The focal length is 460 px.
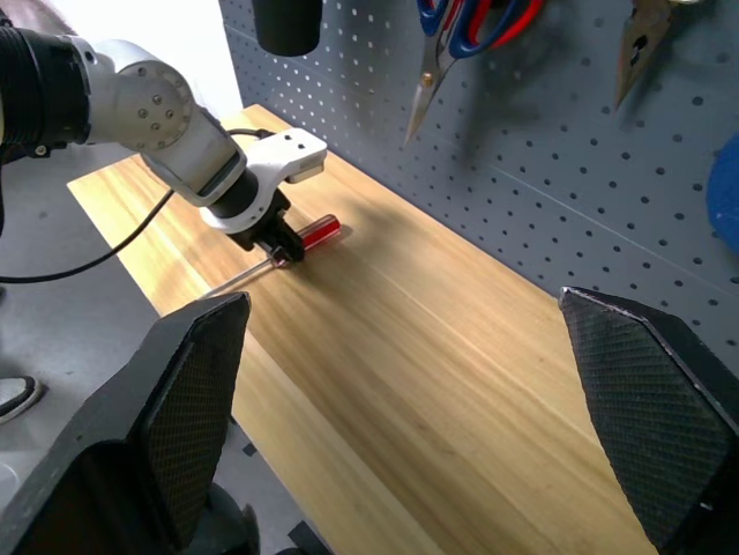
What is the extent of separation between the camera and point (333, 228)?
0.499 meters

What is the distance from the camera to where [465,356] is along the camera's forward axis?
0.399 meters

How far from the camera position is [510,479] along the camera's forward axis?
331 millimetres

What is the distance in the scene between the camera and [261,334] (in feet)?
1.405

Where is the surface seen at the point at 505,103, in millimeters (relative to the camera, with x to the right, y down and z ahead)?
(109, -135, 354)

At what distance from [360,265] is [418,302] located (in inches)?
2.99

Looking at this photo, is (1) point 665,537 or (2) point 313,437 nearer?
(1) point 665,537

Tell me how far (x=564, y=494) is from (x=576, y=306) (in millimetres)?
287

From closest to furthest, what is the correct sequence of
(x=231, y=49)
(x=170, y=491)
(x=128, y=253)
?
1. (x=170, y=491)
2. (x=128, y=253)
3. (x=231, y=49)

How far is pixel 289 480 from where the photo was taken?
13.36 inches

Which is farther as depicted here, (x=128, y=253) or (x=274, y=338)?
(x=128, y=253)

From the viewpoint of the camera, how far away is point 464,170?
44.1cm

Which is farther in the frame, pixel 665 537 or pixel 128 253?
pixel 128 253

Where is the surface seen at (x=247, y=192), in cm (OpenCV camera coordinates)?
(-9.6, -6.9, 37.4)

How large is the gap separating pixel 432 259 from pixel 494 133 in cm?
14.3

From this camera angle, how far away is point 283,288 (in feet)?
1.518

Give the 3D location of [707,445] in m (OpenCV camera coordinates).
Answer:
(0.046, 0.023, 0.061)

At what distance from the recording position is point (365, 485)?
0.336 meters

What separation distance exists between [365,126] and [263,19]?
0.555 ft

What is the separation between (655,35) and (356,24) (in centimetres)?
27.9

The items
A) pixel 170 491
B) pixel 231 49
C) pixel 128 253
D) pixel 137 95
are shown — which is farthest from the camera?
pixel 231 49

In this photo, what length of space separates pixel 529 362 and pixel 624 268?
107 millimetres

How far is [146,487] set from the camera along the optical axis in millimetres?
62
